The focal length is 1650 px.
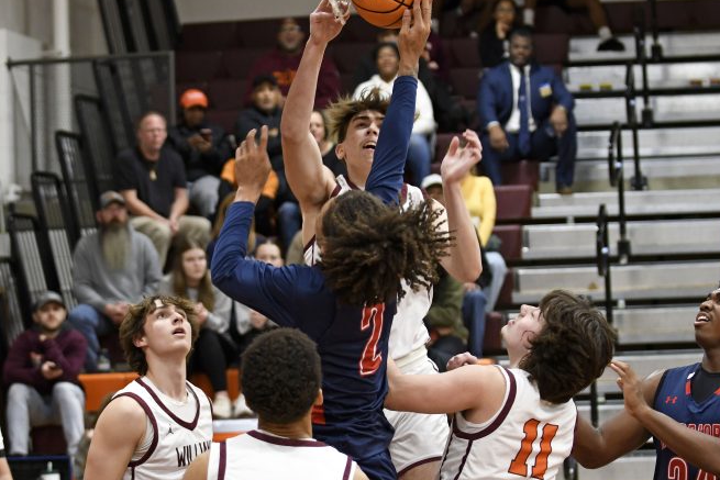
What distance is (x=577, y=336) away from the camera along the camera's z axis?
5300 millimetres

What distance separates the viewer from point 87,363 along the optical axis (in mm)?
11601

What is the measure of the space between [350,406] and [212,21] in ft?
39.8

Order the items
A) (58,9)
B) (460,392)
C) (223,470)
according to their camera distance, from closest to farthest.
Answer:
(223,470), (460,392), (58,9)

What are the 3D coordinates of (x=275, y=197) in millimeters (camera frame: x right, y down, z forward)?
(-646, -327, 12593)

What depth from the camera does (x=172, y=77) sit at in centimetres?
1343

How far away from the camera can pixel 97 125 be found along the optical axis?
540 inches

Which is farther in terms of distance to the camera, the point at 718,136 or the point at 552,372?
the point at 718,136

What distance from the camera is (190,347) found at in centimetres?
606

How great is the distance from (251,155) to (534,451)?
52.5 inches

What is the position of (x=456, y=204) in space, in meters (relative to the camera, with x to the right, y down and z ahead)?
(0.34, -0.12, 5.80)

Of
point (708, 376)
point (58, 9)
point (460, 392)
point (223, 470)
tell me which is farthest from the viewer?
point (58, 9)

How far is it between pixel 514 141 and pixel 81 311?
3.98 m

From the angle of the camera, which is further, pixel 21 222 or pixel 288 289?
pixel 21 222

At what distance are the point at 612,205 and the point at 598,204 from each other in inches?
5.0

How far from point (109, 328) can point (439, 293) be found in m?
2.64

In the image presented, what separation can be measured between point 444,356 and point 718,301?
443 centimetres

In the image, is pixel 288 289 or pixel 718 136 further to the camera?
pixel 718 136

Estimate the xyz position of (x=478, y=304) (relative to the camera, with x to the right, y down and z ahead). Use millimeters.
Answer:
(817, 447, 11420)

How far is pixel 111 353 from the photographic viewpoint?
12346 mm

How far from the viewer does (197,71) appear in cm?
1606

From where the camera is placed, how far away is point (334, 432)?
523cm

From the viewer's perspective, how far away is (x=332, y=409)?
17.1 feet
